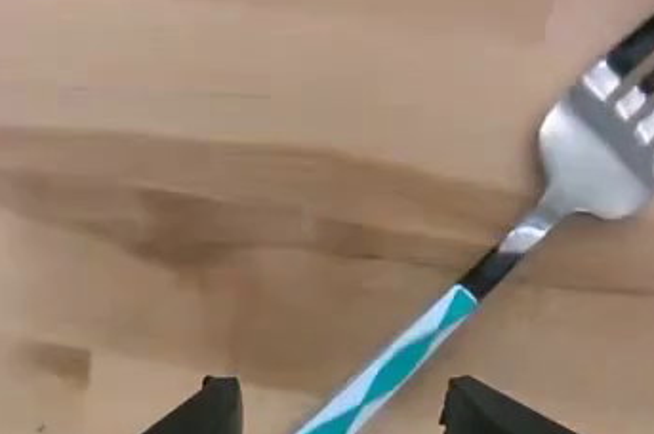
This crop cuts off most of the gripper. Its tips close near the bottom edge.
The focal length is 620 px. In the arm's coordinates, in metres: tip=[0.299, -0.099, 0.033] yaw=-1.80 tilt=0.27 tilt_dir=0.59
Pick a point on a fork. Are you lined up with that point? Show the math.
Fork: at (397, 375)
Spot straight below the gripper: (374, 360)
Gap right in the image ≈ 0.006 m
Gap up in the image ≈ -0.003 m
Image right, in the arm's axes = (cos(yaw), sin(yaw)) = (cos(-1.80), sin(-1.80)) = (-0.227, -0.974)
Image up, in the arm's axes = (-sin(yaw), cos(yaw)) = (0.974, -0.227)
Move = gap right * image right + gap up * image up = 0.006 * (-0.227, -0.974) + (-0.003) * (0.974, -0.227) = (-0.004, -0.005) m
New position = tip + move = (0.299, -0.099) + (-0.004, -0.005) = (0.295, -0.104) m
Length of the move = sqrt((-0.004)^2 + (-0.005)^2) = 0.006 m
Lined up (within 0.02 m)? 0.006 < 0.02, so yes
